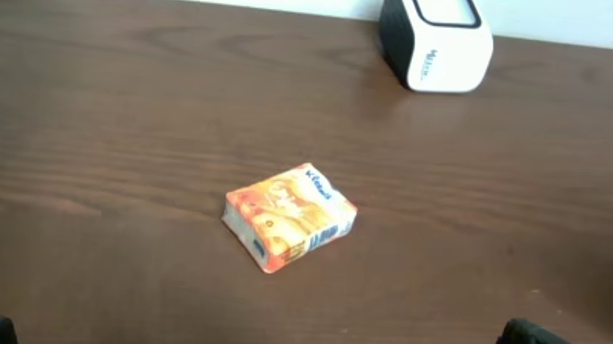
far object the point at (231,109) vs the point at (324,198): the point at (231,109)
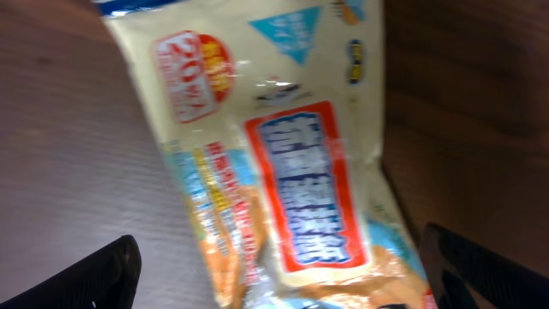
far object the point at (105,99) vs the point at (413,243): the point at (413,243)
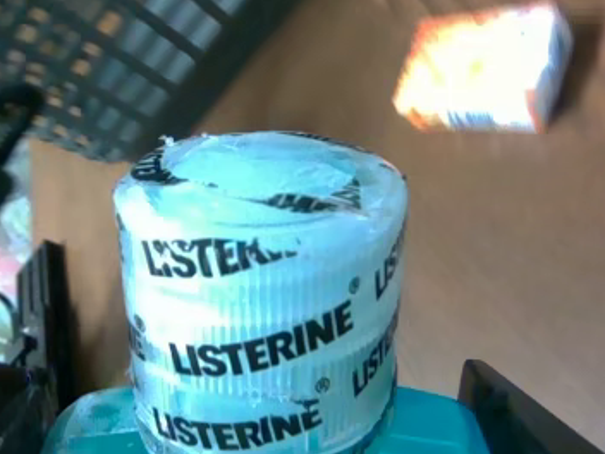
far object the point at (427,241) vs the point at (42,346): the point at (42,346)
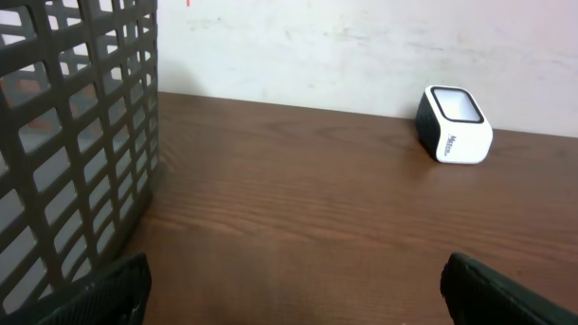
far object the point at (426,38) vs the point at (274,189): the point at (426,38)
